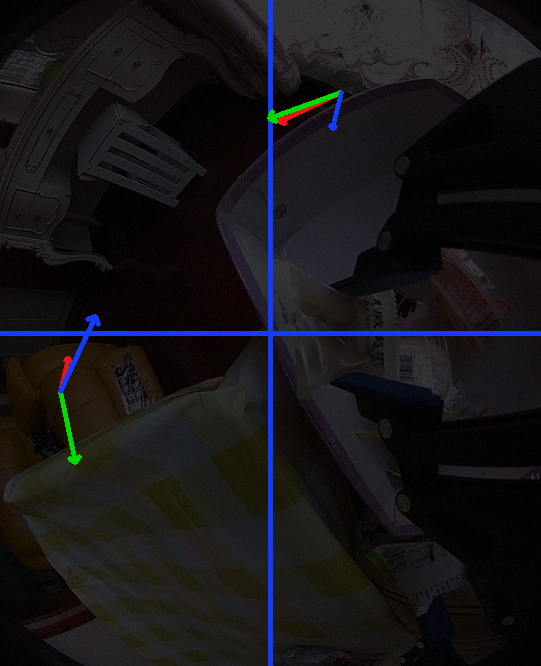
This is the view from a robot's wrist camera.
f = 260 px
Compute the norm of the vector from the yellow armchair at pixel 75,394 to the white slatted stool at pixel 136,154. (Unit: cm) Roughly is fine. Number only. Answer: 86
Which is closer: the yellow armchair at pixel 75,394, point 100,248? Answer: yellow armchair at pixel 75,394
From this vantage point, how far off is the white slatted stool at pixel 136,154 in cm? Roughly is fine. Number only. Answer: 64
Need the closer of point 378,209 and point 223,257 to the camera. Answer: point 378,209
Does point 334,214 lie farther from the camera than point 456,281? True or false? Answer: True
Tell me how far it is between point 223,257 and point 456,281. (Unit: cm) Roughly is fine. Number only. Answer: 82
